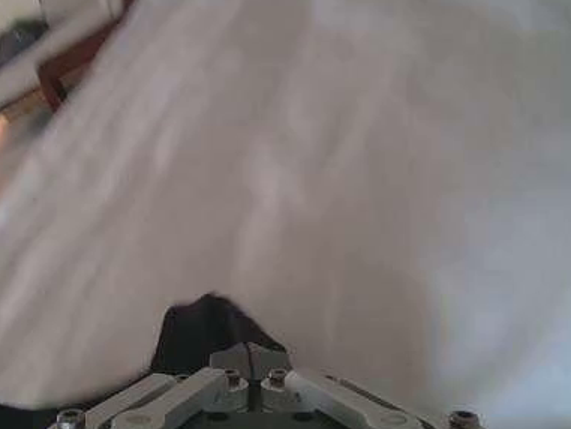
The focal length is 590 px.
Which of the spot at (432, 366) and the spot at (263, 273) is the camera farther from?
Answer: The spot at (263, 273)
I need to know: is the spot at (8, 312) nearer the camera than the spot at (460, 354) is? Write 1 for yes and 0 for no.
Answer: 0
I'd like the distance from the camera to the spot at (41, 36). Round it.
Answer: Around 3.39 m
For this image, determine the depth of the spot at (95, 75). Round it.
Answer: Around 0.96 m
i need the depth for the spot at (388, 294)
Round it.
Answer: Around 0.29 m
